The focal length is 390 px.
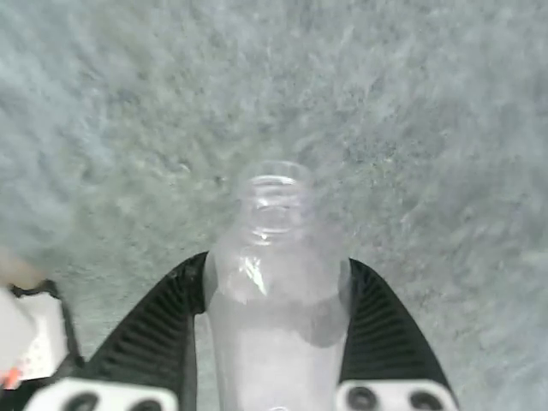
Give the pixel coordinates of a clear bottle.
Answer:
(274, 215)

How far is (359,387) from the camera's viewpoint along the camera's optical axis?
0.078 m

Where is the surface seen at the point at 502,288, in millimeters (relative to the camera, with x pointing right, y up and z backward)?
(112, -42, -198)

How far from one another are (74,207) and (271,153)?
107 mm

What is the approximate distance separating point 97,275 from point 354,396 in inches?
7.16

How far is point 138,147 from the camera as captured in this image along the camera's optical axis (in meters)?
0.180

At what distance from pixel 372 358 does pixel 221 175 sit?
118 mm

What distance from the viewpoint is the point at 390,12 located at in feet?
0.481

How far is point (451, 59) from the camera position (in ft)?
0.498

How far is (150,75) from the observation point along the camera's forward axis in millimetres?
165

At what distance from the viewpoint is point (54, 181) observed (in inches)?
7.57

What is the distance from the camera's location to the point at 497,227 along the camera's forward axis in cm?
18.3

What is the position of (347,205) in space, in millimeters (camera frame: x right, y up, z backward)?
(31, 1, -185)

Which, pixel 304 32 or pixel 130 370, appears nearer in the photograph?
pixel 130 370

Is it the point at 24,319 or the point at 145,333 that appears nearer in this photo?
the point at 145,333

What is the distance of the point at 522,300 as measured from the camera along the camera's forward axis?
7.90 inches

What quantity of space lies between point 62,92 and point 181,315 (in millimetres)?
127

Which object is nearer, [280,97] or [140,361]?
[140,361]
